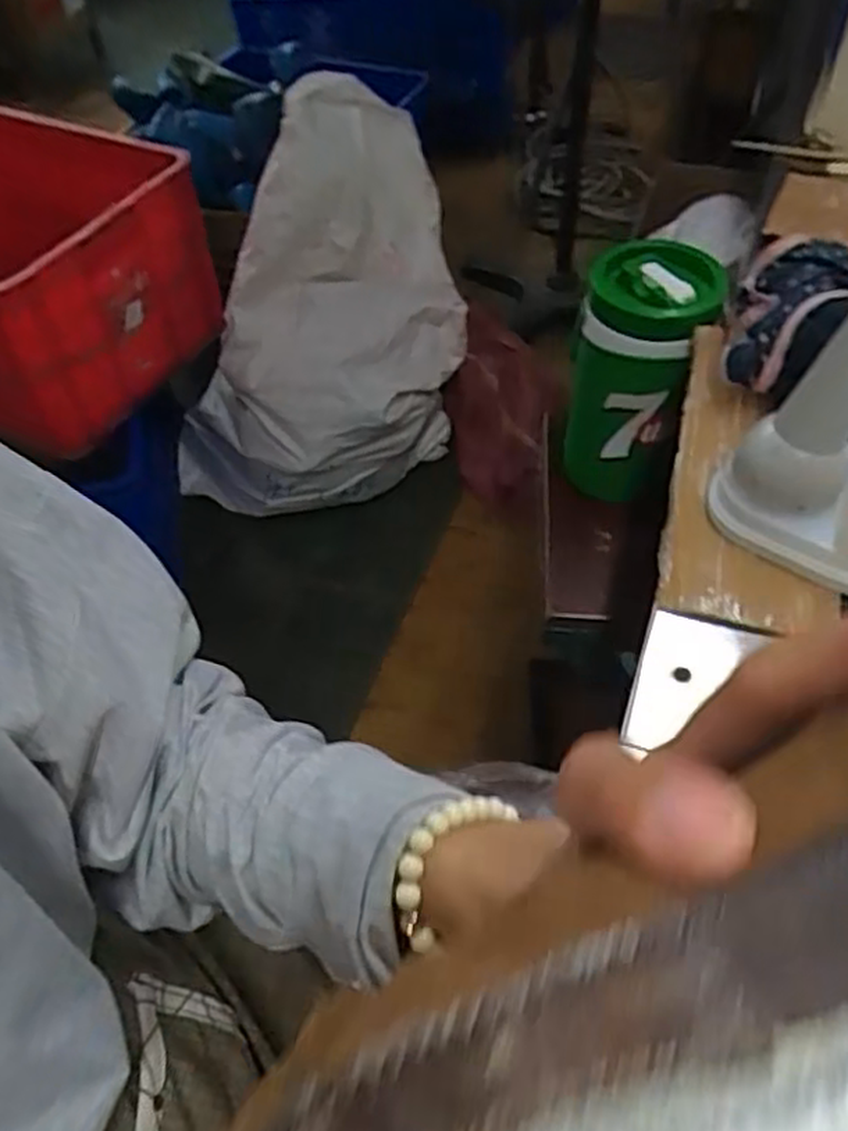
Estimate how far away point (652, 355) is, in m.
0.772
